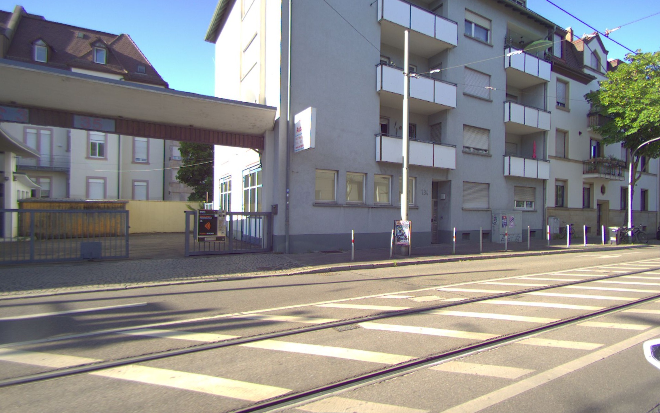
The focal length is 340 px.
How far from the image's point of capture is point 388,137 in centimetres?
1426

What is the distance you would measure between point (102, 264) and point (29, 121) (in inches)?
172

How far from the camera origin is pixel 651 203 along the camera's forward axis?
29599 mm

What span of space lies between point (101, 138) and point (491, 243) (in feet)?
102

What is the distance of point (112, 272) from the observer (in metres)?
8.34

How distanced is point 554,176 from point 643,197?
1422 centimetres

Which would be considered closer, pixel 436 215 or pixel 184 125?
pixel 184 125

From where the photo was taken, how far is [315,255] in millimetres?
11641

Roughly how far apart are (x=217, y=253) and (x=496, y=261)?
9.49 meters

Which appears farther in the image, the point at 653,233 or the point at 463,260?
the point at 653,233

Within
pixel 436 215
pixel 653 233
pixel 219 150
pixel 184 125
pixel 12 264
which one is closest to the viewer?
pixel 12 264

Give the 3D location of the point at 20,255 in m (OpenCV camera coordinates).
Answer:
(-9.51, 1.35, 10.30)

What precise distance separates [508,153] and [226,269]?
64.0ft

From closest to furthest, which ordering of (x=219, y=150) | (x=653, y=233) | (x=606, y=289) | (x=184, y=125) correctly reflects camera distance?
(x=606, y=289) → (x=184, y=125) → (x=219, y=150) → (x=653, y=233)

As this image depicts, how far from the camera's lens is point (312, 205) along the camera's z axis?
42.3ft

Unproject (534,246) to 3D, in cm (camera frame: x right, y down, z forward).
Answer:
(898, 162, 1504)

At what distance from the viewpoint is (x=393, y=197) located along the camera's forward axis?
48.9 feet

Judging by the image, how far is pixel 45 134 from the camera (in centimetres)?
2878

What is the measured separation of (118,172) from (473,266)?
30196 mm

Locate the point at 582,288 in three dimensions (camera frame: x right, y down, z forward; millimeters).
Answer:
(5056, 1538, 6840)

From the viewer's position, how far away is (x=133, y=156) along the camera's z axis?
102 ft

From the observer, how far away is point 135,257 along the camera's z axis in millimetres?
10160

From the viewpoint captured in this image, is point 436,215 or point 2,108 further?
point 436,215
